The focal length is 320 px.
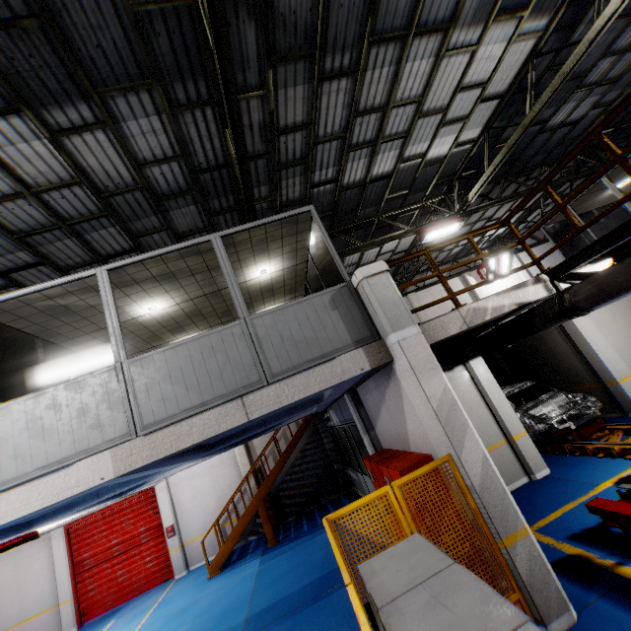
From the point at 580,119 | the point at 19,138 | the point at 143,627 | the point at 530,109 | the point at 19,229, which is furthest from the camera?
the point at 580,119

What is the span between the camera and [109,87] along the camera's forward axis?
491 cm

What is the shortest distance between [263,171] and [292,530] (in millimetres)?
13257

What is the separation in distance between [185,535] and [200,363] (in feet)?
43.6

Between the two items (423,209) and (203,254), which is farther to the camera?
(423,209)

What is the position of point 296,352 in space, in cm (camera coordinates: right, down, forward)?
(-32, 61, 518)

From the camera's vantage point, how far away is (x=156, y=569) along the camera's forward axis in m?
13.5

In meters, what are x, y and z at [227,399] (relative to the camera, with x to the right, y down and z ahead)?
(-1.35, 1.29, 4.84)

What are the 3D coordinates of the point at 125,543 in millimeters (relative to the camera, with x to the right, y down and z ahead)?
(-8276, 9953, 13758)

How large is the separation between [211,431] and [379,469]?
3618mm

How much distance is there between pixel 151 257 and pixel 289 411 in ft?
15.9

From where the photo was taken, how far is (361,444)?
15.8 metres

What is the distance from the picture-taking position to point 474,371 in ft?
28.9

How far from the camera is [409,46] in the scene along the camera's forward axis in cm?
627

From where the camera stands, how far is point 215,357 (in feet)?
16.6

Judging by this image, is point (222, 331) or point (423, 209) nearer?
point (222, 331)

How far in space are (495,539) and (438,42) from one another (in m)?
8.84

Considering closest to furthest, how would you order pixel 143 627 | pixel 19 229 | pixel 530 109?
pixel 19 229, pixel 530 109, pixel 143 627

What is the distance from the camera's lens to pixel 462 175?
1129 cm

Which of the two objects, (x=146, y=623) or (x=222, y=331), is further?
(x=146, y=623)

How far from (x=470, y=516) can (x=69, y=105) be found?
8.48 metres

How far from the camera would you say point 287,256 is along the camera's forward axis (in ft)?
24.7

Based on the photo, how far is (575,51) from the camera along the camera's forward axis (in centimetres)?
677
